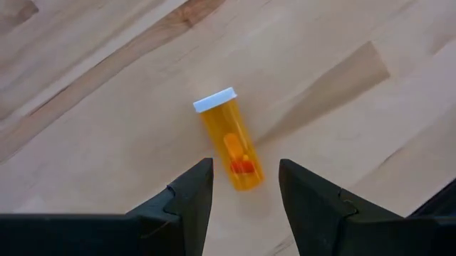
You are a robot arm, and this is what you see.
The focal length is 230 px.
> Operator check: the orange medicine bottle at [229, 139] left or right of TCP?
Left.
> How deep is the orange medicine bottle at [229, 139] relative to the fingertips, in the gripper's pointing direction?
4.4 cm.
